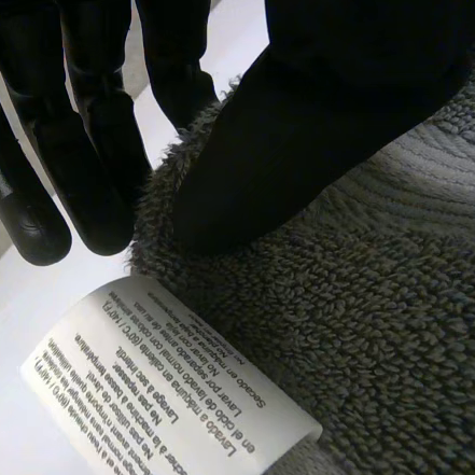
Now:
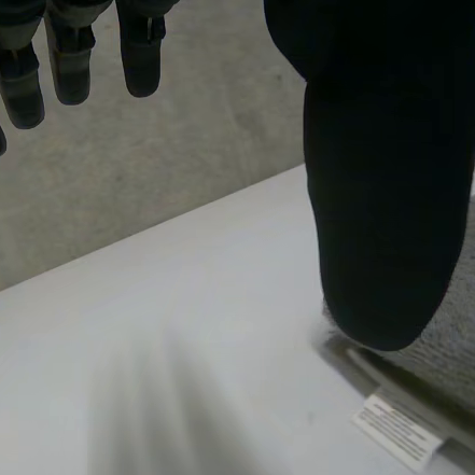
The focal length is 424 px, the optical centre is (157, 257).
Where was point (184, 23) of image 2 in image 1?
out of view
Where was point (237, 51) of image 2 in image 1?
out of view
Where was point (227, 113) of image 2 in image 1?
out of view
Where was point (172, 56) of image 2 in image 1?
out of view
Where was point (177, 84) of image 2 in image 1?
out of view
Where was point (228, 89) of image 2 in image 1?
out of view
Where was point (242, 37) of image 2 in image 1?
out of view
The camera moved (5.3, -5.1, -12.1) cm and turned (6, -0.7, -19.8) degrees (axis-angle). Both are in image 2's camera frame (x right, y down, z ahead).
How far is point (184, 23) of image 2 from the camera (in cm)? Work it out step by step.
In image 1: out of view, so can't triangulate
Estimated depth ≈ 64.8 cm
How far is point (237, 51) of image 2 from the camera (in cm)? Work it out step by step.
In image 1: out of view, so can't triangulate
Estimated depth ≈ 67.1 cm
